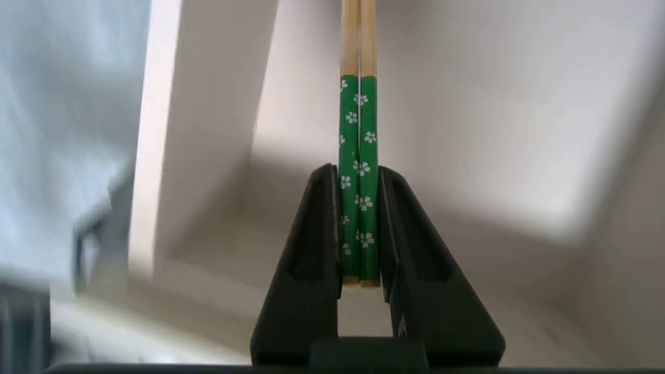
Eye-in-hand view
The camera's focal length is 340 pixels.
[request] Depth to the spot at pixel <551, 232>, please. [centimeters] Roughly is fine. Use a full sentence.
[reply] From where the picture was taken, the spot at pixel <551, 232> is about 31 cm away.
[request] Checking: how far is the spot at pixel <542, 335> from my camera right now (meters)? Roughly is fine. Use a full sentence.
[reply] The z-distance from the camera to the spot at pixel <542, 335> is 0.27 m.
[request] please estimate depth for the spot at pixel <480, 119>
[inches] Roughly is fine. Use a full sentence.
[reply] The camera is separated from the spot at pixel <480, 119> by 12 in.
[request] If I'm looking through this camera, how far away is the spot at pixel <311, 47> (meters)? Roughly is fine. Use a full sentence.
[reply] The spot at pixel <311, 47> is at a depth of 0.31 m.
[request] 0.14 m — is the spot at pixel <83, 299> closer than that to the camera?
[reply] No
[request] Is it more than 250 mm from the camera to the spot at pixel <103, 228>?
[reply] Yes
